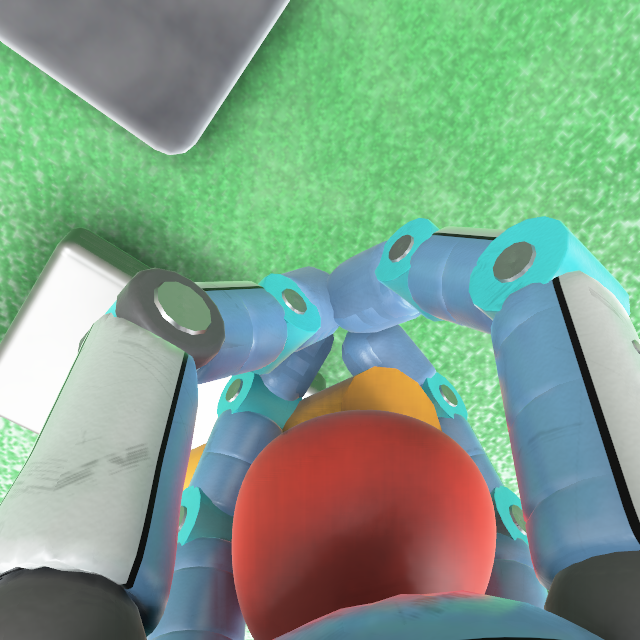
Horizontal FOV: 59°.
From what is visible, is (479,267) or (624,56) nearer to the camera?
(479,267)

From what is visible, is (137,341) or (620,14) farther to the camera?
(620,14)

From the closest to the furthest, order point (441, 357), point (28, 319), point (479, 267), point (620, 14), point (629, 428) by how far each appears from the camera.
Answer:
1. point (629, 428)
2. point (479, 267)
3. point (620, 14)
4. point (28, 319)
5. point (441, 357)

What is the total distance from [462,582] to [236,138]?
0.895ft

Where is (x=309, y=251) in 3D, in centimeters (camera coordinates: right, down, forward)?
(-0.6, -4.2, 34.4)

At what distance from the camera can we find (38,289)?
30.7 centimetres

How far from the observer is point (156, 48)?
0.842ft

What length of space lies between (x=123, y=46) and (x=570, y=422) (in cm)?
26.8

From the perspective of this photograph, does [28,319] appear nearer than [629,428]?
No

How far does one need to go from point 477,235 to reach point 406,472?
36 mm

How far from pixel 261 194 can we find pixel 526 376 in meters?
0.281

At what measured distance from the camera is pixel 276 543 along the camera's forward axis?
8.1cm

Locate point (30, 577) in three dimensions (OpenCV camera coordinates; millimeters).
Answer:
(-23, 21, 46)

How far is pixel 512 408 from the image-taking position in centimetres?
6.1

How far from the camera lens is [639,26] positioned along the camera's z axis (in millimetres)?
280

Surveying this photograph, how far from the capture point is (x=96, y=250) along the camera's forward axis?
0.998ft

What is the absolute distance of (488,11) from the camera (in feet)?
0.905

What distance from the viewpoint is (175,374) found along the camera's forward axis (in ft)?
0.219

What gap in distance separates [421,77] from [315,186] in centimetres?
8.0

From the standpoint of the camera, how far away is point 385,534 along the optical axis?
0.076 m

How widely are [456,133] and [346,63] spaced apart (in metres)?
0.070

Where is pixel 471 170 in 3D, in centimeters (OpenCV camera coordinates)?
(8.5, -8.4, 31.7)

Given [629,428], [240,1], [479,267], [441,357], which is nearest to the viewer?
[629,428]
